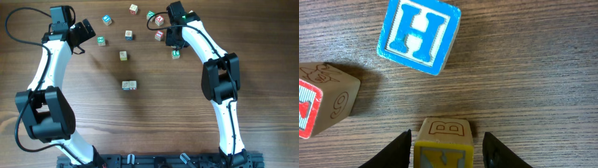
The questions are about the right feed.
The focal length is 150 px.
**How far do the fingertips need to slide left or right to match up with the red-faced cube near column 317, row 100?
A) left by 6.4 cm B) right by 6.4 cm**
A

**Tell me the sideways offset of the yellow-topped cube near column 444, row 142 relative to the end effector.**
Left by 0.1 cm.

